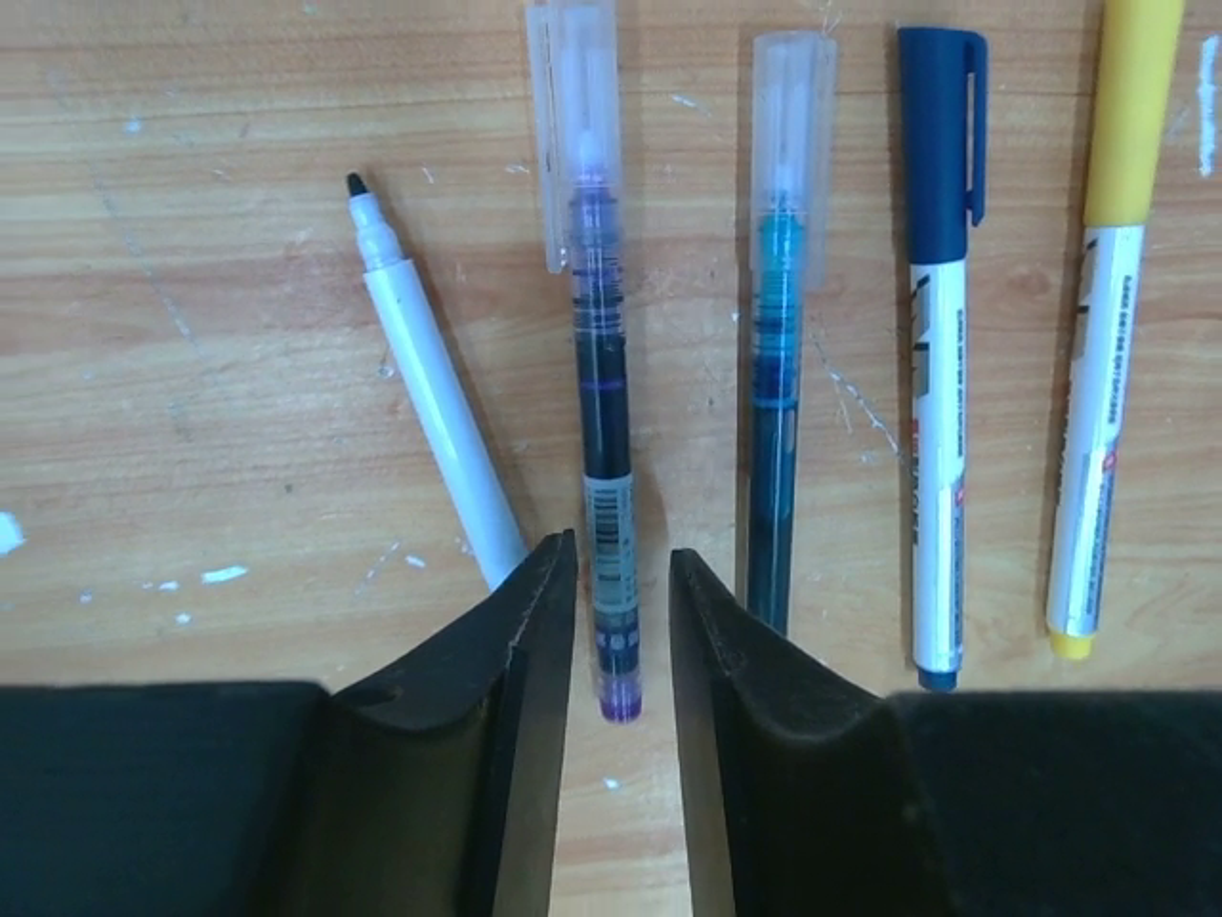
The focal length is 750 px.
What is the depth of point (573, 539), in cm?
15.1
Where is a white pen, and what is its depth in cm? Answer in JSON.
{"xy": [392, 277], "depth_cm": 13.0}
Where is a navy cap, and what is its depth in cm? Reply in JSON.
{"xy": [940, 58], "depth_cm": 13.0}
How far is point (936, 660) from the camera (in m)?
0.170
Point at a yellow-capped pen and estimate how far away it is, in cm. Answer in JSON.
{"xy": [1142, 52], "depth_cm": 13.4}
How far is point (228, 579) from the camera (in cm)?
15.1
